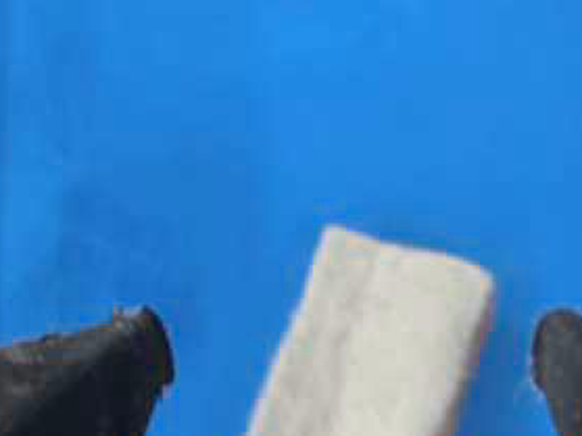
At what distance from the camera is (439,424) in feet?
1.275

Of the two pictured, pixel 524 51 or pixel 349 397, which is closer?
pixel 349 397

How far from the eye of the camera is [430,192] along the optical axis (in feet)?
1.525

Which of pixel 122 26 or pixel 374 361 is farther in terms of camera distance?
pixel 122 26

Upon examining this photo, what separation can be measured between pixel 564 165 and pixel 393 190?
0.060 meters

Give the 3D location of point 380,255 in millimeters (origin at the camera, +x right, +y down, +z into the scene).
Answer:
(28, 12, 424)

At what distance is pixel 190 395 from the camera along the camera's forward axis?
0.427 meters

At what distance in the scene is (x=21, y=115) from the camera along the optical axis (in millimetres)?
495

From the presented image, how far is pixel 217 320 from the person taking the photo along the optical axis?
1.448 feet

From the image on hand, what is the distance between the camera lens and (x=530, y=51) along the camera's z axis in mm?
497

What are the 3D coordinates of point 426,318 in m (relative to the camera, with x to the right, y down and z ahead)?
(0.041, 0.030, 0.410)

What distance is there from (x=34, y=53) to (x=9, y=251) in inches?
3.45

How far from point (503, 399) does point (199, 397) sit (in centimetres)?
9.5

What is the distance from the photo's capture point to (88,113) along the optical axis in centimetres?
49.3

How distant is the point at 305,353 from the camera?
0.404 m

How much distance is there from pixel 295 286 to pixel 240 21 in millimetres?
119

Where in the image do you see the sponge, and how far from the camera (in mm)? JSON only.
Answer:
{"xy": [355, 414], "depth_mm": 393}
